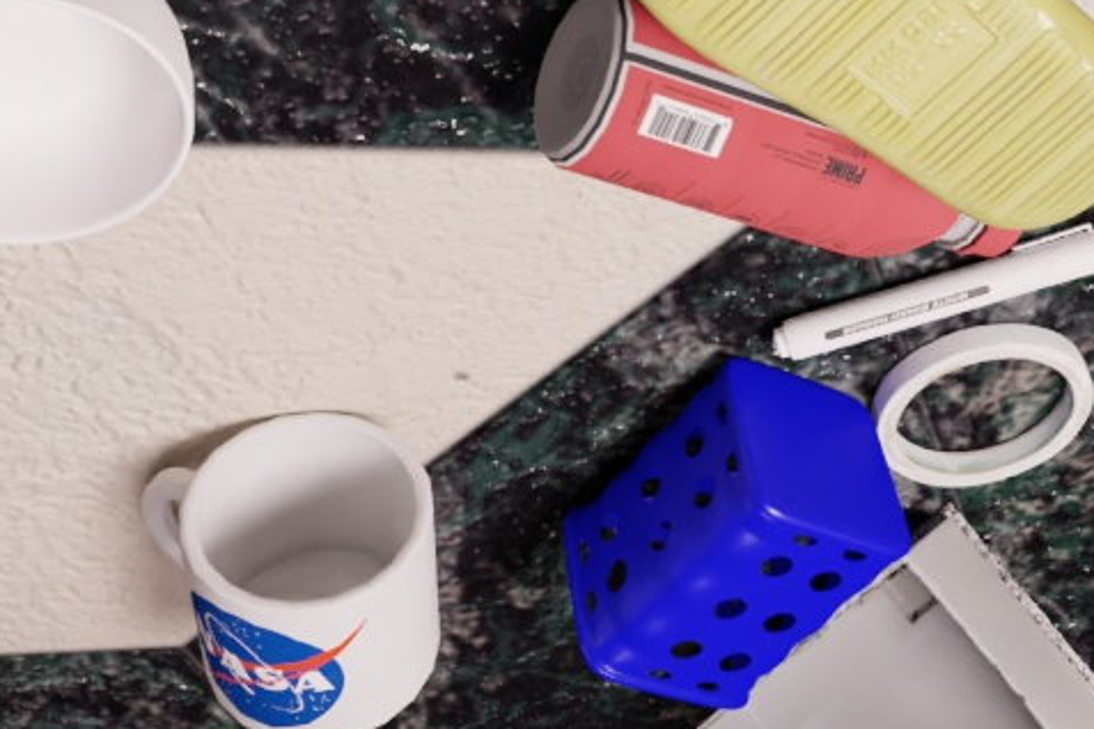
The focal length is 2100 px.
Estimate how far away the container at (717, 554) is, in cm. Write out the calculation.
Edge pixels: (594, 672), (865, 408)
Physical span ≈ 15.2 cm
Span in the image = √((865 − 594)² + (672 − 408)²) = 378 px
Depth = focal length × physical span / span in the image = 2100 × 15.2 / 378 = 84.4 cm
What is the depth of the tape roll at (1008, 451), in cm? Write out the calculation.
Edge pixels: (870, 407), (1092, 405)
Physical span ≈ 9.3 cm
Span in the image = √((1092 − 870)² + (407 − 405)²) = 222 px
Depth = focal length × physical span / span in the image = 2100 × 9.3 / 222 = 88.0 cm
